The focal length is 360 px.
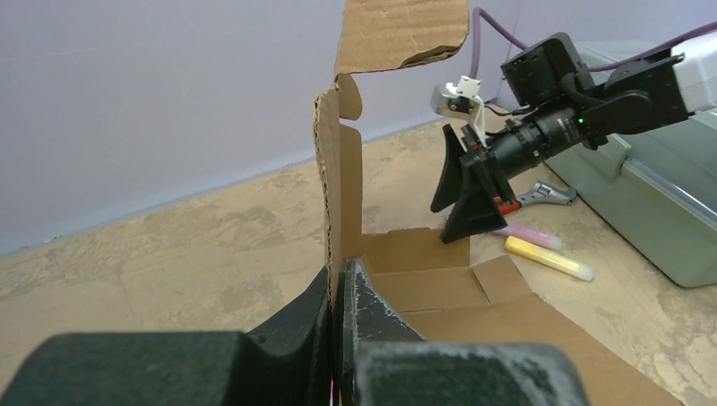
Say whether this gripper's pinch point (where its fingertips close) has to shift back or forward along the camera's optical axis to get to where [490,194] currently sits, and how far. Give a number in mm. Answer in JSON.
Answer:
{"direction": "forward", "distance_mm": 248}

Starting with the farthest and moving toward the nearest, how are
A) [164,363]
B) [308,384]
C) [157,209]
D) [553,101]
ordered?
[157,209]
[553,101]
[308,384]
[164,363]

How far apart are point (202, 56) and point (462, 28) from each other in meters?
0.528

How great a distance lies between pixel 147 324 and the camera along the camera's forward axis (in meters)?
0.422

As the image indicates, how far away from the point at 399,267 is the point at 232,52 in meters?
0.416

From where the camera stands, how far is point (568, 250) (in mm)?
538

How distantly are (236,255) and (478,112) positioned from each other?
0.367 m

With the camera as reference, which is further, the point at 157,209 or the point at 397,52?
the point at 157,209

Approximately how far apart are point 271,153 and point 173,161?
0.171 meters

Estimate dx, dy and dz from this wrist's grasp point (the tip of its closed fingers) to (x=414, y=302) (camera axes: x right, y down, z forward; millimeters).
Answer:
(72, 97, 308)

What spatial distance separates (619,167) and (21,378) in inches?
25.52

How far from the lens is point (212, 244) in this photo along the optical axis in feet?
1.721

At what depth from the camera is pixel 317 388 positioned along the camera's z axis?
7.5 centimetres

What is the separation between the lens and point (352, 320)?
89mm

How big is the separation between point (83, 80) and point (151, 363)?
596 millimetres

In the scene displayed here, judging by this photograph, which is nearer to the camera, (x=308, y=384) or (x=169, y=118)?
(x=308, y=384)

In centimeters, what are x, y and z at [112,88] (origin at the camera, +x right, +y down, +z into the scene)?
(-35.0, -16.3, 49.9)

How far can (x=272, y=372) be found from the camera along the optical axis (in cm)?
4.6

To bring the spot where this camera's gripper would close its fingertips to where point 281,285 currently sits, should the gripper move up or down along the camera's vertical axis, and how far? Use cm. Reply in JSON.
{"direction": "down", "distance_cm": 7.9}

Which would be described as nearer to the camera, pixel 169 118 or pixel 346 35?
pixel 346 35

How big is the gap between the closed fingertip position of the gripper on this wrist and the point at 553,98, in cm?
33.1

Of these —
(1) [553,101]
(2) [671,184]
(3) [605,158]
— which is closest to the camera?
(1) [553,101]

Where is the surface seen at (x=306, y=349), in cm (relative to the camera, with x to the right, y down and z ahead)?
(-1.1, 2.7, 6.9)

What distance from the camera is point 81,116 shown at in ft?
1.627

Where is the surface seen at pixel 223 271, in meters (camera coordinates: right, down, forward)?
(-0.188, 0.088, 0.486)

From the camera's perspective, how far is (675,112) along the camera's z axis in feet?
1.046

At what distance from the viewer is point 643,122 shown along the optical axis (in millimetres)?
330
